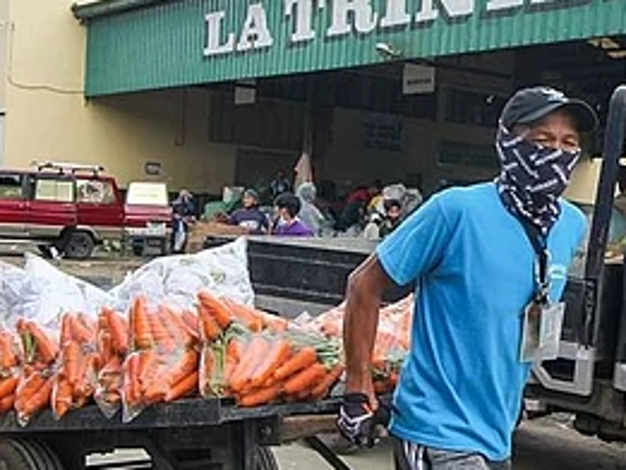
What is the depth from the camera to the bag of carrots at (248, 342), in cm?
324.2
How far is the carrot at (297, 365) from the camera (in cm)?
328.5
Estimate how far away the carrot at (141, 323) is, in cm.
333.0
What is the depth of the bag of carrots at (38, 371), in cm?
371.3
